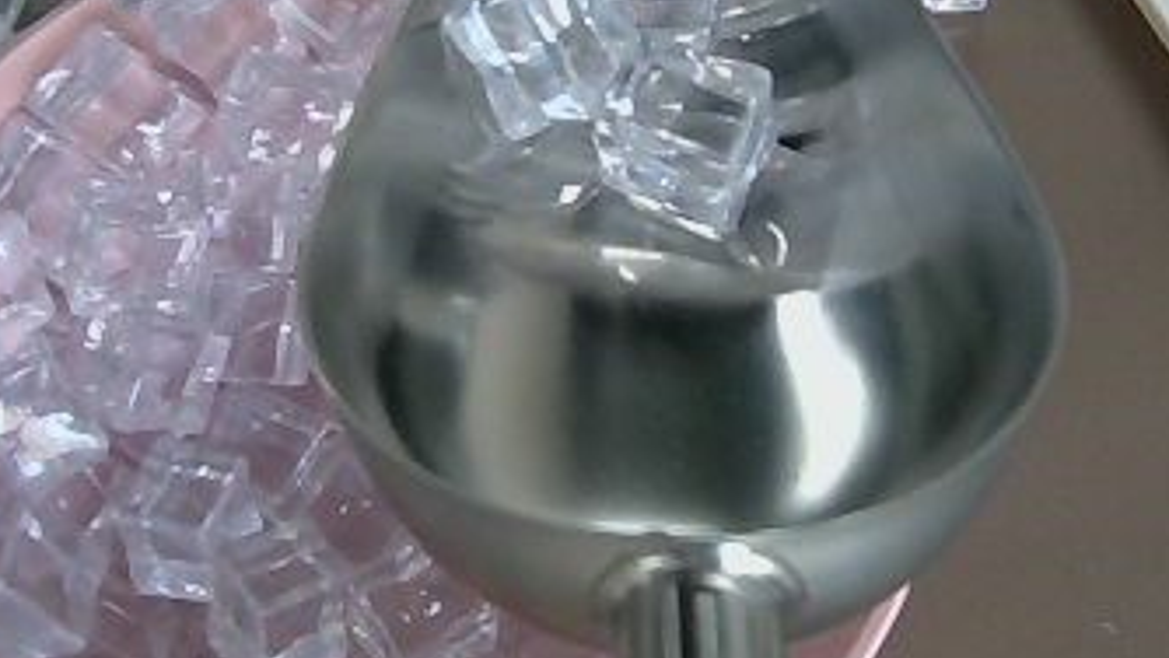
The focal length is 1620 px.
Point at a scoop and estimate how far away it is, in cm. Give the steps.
Pixel: (684, 446)
Opposite edges: (464, 572), (1061, 286)
Span in pixels = √((1061 − 464)² + (572 − 286)²) = 662 px
True span ≈ 6.4 cm
Depth = focal length × true span / span in pixels = 1620 × 6.4 / 662 = 15.7 cm
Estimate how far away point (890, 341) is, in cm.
15.9
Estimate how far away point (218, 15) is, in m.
0.319
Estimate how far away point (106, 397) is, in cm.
31.2
